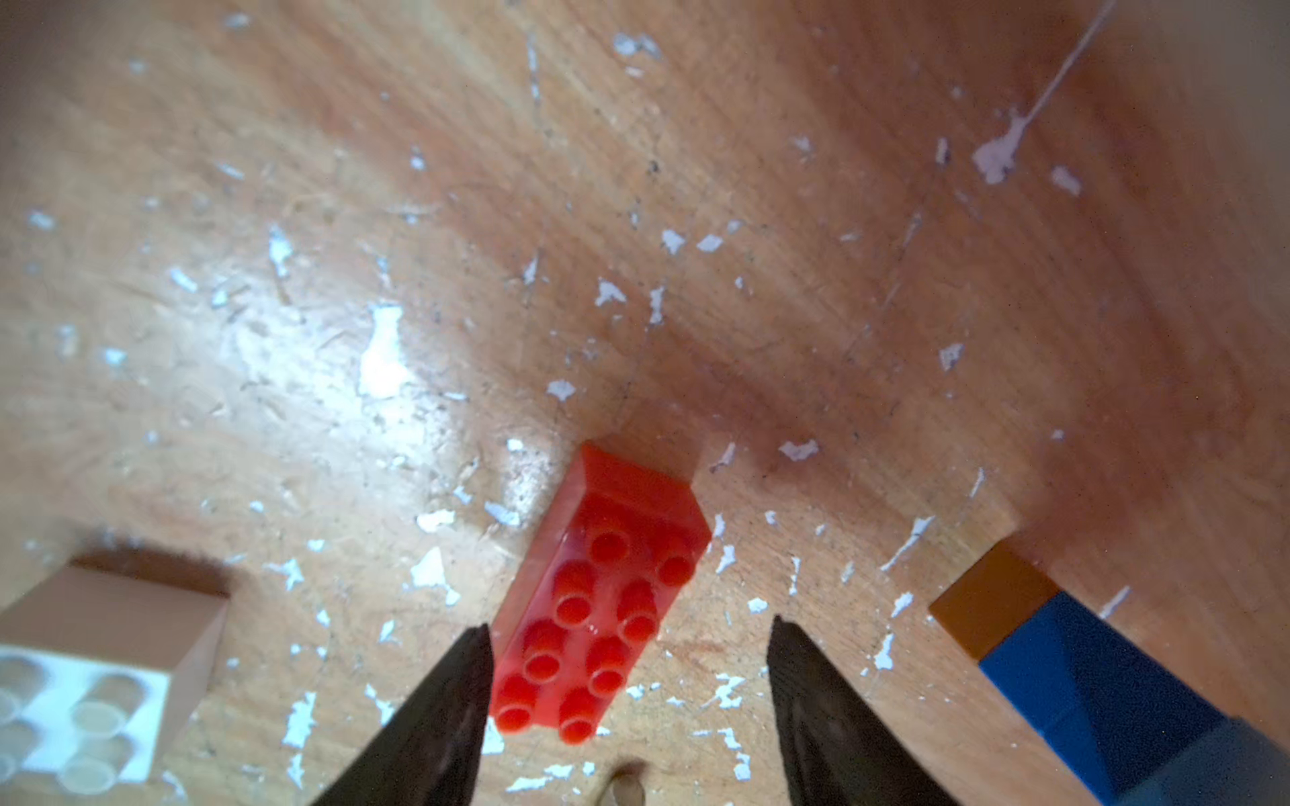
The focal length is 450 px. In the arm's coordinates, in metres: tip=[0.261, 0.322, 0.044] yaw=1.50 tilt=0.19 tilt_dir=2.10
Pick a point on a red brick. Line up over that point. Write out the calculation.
Red brick: at (613, 593)
Where the gripper would land: (631, 629)
Error right in the image: about -0.004 m
Error up in the image: about 0.008 m
Image right, in the arm's axes = (cos(yaw), sin(yaw)) = (cos(1.50), sin(1.50)) = (0.071, 0.997)
Image up, in the arm's axes = (-sin(yaw), cos(yaw)) = (-0.997, 0.071)
Move = error right * image right + error up * image up = -0.004 * (0.071, 0.997) + 0.008 * (-0.997, 0.071) = (-0.008, -0.003) m
New position = tip + move = (0.261, 0.322) + (-0.008, -0.003) = (0.253, 0.319) m
Length of the move = sqrt((-0.008)^2 + (-0.003)^2) = 0.009 m
Lined up before the move (within 0.02 m)? 0.009 < 0.02, so yes
